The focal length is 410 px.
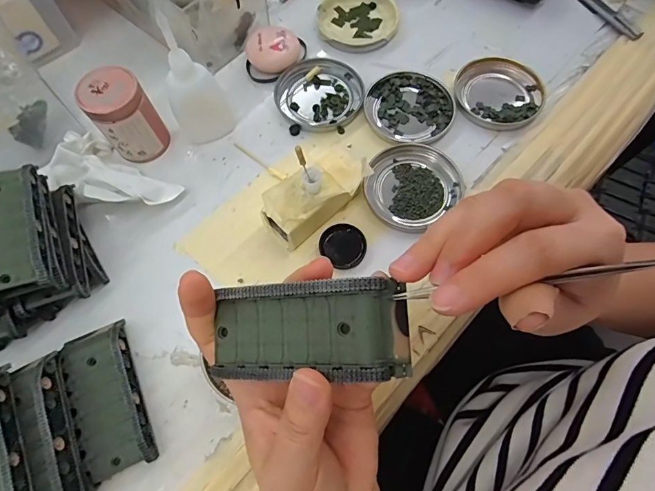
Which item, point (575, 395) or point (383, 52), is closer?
point (575, 395)

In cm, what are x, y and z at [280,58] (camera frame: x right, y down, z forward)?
(-4.3, -17.1, 37.9)

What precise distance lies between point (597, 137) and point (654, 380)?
0.22m

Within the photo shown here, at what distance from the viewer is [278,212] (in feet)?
0.96

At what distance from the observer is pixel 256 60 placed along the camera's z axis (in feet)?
1.25

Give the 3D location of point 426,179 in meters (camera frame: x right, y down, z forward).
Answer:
(0.083, -0.055, 0.339)

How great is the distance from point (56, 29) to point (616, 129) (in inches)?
20.58

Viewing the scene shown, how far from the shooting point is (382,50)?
1.297 feet

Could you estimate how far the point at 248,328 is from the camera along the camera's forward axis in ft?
0.66

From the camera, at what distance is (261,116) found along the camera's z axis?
14.71 inches

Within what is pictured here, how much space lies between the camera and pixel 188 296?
19.2cm

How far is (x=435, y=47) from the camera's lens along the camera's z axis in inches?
15.79

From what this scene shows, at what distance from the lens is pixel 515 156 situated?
345 millimetres

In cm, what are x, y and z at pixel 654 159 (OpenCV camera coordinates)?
(76.3, -20.1, 93.0)

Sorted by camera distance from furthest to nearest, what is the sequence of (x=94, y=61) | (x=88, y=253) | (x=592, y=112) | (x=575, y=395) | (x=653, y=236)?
(x=653, y=236), (x=94, y=61), (x=592, y=112), (x=88, y=253), (x=575, y=395)

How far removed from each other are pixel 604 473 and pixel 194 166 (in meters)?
0.34

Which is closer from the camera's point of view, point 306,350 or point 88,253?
point 306,350

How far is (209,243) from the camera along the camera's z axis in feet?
1.06

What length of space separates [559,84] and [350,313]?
34.1 cm

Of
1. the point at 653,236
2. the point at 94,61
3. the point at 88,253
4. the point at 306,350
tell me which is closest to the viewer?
the point at 306,350

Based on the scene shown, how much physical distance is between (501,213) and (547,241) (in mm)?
20

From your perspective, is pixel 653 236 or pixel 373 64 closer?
pixel 373 64

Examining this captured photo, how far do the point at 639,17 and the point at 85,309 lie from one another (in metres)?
0.58
